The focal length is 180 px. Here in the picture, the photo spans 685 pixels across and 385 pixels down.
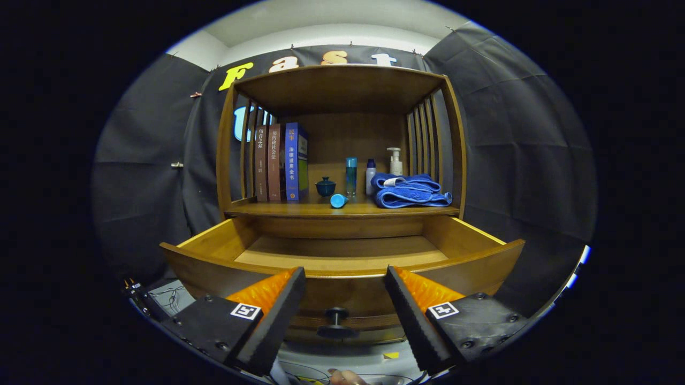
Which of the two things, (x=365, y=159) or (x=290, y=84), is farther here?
(x=365, y=159)

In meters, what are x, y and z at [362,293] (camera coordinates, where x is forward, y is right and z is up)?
(0.139, 0.014, -0.100)

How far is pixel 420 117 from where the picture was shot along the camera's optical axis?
49.0cm

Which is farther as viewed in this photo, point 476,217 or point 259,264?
point 476,217

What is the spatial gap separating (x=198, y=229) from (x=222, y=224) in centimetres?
110.4

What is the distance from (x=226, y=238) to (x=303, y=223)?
210 millimetres

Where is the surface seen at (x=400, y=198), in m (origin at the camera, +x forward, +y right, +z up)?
(0.385, 0.121, 0.003)

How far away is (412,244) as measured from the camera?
42.3 centimetres

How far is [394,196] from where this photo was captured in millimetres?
389

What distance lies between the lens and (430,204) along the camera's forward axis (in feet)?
1.23

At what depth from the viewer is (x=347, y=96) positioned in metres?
0.47

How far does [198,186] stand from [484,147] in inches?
73.42

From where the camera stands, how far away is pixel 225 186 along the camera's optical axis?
0.34 metres

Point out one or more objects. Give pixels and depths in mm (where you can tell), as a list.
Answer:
- small white bottle [370, 176]
- dark teal lidded cup [325, 186]: 564 mm
- countertop [299, 209]
- pump bottle [395, 160]: 581 mm
- folded blue towel [409, 191]: 377 mm

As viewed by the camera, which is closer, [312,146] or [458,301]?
[458,301]

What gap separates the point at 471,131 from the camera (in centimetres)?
73.0

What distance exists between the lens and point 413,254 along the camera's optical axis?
0.37 metres

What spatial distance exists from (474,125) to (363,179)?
0.76m
